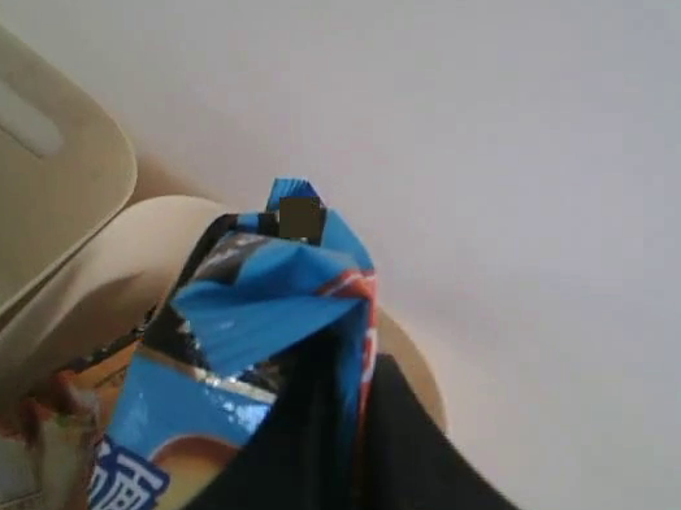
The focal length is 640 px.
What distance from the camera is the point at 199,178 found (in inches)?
12.25

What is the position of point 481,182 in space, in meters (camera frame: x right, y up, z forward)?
(0.059, 0.030, 0.265)

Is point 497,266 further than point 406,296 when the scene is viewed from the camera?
No

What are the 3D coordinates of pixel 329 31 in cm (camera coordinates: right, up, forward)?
(-0.4, 8.8, 24.9)

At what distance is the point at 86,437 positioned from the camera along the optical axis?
0.778ft

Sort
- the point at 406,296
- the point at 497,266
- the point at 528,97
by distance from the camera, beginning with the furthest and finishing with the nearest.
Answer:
the point at 406,296 → the point at 497,266 → the point at 528,97

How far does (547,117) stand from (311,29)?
3.86 inches

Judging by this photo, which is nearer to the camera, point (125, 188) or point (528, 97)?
point (528, 97)

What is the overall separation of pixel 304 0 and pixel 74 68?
122 millimetres

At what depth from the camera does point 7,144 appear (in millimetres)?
327

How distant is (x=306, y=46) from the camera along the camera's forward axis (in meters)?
0.255

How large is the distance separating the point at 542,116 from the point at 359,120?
0.074 metres

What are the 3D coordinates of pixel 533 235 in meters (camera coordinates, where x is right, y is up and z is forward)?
(0.082, 0.008, 0.272)

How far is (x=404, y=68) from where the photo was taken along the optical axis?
24.8 cm

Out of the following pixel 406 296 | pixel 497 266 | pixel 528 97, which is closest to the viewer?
pixel 528 97

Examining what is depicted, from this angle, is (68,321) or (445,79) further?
(68,321)

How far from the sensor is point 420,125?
0.259 meters

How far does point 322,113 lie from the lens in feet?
0.886

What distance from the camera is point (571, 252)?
270 mm

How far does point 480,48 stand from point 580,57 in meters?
0.035

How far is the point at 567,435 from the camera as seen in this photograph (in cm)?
33.1

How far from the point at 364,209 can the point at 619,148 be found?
0.109 meters

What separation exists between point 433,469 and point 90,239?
199 millimetres
